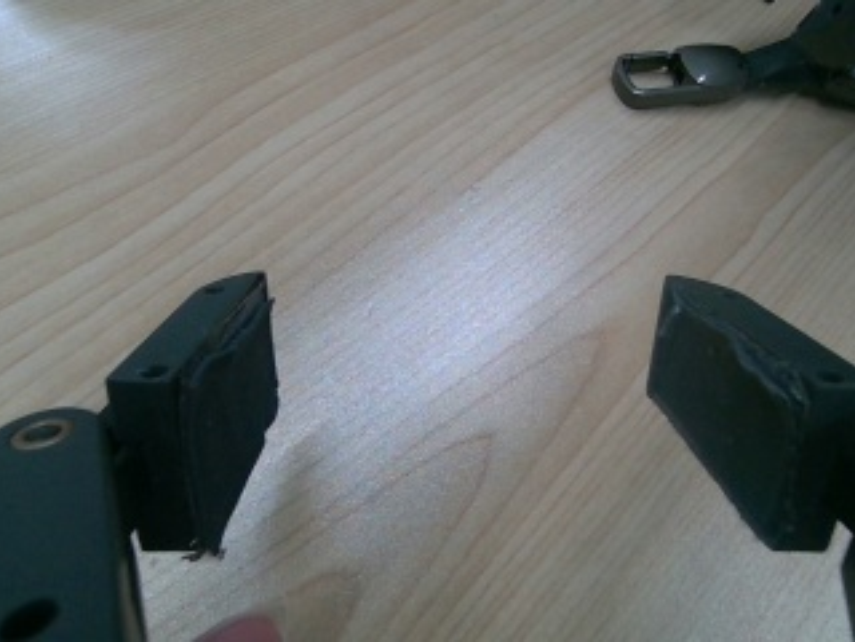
Question: From the image, estimate how long the metal clasp really is. In centimetres, please. Roughly is fine.
Answer: close to 4 cm

Question: Estimate how far from the lens the metal clasp is. In centimetres, please. Roughly is fine.
Answer: Estimated at 18 cm.

